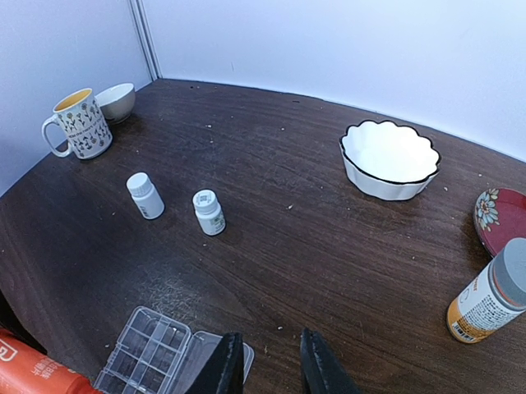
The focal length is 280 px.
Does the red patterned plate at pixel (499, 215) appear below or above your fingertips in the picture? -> above
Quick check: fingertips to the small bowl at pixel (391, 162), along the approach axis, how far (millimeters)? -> 299mm
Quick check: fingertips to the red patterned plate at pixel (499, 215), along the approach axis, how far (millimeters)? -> 190mm
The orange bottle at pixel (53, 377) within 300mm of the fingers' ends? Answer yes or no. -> yes
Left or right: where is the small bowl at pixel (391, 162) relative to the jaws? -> right
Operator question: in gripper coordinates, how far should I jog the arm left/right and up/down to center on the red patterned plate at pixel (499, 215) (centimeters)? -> right: 31cm, down: 5cm
